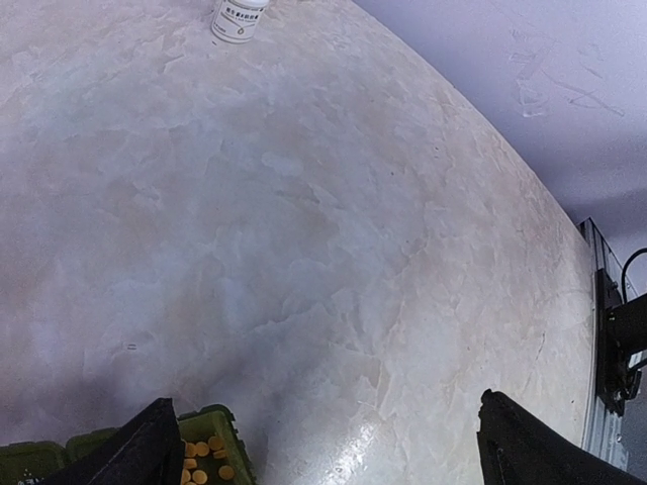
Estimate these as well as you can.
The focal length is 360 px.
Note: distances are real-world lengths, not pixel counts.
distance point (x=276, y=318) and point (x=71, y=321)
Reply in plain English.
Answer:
It comes to 8.8cm.
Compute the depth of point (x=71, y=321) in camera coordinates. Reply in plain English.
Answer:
Maybe 11.2cm.
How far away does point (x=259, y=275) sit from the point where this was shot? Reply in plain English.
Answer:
About 16.2cm from the camera.
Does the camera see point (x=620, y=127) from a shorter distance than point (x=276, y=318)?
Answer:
no
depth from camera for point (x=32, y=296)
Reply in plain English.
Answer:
It's 10.7cm away.
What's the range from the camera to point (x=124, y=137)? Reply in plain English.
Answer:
The camera is 15.9cm from point (x=124, y=137).
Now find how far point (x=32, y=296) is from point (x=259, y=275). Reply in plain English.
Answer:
About 10.2cm.
